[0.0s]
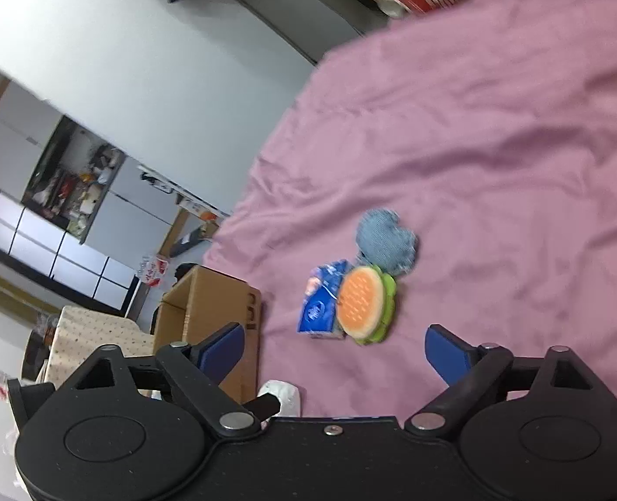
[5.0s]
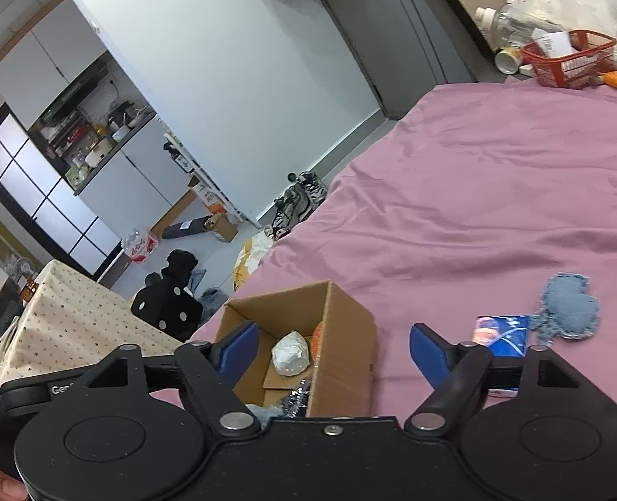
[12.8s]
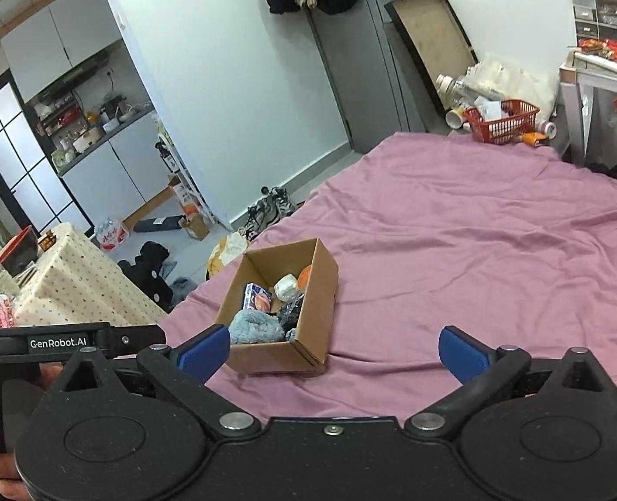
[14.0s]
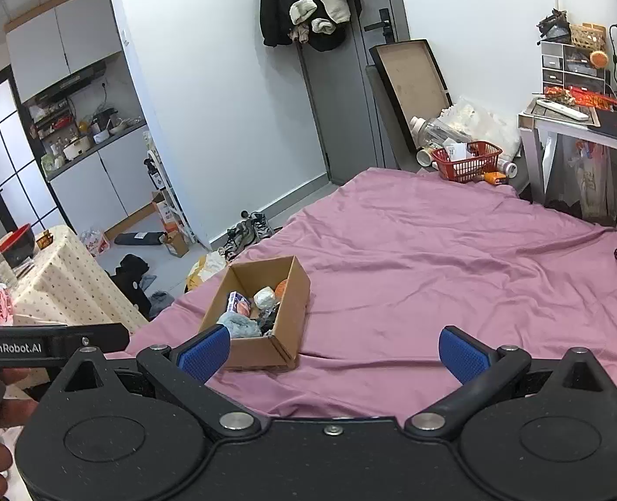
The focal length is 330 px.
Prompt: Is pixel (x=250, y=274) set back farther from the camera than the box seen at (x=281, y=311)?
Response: yes

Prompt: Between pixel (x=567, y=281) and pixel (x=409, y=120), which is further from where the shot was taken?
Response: Pixel (x=409, y=120), by depth.

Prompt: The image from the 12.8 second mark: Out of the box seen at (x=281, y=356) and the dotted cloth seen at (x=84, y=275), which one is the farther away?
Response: The dotted cloth is further away.

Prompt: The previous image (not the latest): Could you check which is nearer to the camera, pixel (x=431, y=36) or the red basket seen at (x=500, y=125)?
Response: The red basket seen at (x=500, y=125) is the nearer one.

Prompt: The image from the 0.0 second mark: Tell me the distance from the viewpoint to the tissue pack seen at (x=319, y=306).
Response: Estimated at 287 millimetres.

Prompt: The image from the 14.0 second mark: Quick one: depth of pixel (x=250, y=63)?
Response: About 1495 millimetres.

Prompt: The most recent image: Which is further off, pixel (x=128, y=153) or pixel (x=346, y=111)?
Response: Pixel (x=128, y=153), by depth.

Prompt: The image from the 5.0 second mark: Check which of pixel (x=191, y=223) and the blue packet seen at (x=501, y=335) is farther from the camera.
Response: The more distant is pixel (x=191, y=223).

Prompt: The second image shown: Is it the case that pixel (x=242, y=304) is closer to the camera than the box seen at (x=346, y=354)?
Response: no

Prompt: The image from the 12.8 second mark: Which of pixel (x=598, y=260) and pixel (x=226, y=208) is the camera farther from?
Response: The farther one is pixel (x=226, y=208).

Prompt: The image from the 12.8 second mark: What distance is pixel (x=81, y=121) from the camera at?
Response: About 2112 millimetres.

